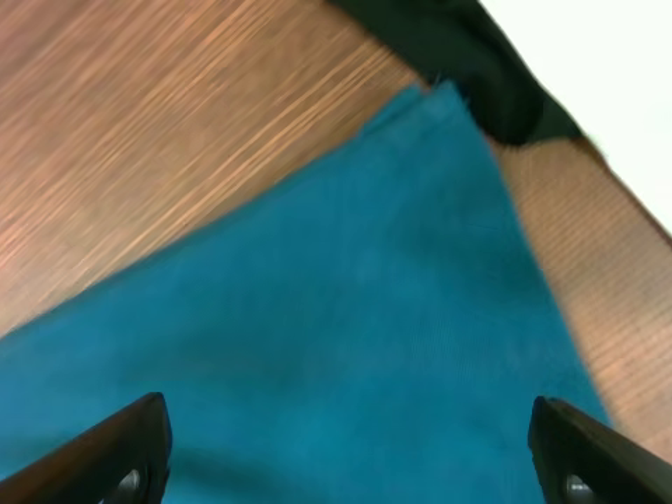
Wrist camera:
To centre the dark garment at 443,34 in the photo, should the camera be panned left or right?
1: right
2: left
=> 1
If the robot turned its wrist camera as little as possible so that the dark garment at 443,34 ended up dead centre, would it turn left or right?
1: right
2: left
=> 1
